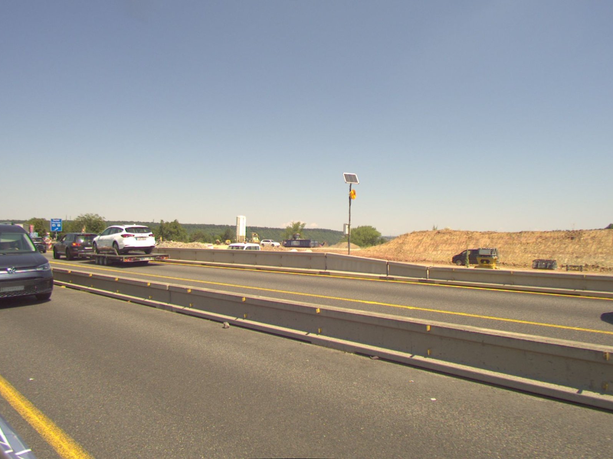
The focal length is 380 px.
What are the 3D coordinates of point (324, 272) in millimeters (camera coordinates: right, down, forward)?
(625, 1517, 13728)

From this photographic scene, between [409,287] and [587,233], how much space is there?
4675cm

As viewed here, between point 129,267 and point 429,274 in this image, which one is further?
point 129,267

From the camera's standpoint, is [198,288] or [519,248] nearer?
[198,288]

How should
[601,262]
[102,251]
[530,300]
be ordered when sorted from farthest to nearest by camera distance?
[601,262]
[102,251]
[530,300]

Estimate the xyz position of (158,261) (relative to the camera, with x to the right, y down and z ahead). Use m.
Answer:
(-6.86, 1.46, 17.45)

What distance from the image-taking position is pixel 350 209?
14.1m

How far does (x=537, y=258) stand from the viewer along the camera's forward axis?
4598 cm

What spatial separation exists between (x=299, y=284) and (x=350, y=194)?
444 cm

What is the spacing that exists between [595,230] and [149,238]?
49.8m

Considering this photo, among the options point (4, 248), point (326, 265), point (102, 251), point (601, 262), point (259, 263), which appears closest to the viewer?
point (4, 248)

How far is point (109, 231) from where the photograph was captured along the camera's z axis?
19.2 metres

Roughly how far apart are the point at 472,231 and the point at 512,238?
5757mm

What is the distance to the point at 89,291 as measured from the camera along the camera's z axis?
31.6 feet

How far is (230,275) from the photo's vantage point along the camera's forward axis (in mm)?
13986

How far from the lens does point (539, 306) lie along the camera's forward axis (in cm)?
781

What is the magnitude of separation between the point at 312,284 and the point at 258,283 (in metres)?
1.66

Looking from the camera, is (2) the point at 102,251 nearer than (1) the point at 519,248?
Yes

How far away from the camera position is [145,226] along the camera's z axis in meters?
18.4

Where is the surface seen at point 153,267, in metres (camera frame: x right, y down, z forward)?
(-7.16, 1.76, 17.70)

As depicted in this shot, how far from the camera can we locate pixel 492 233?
54.2m

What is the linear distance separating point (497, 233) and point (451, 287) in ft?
160

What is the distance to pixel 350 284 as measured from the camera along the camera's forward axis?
11.3m
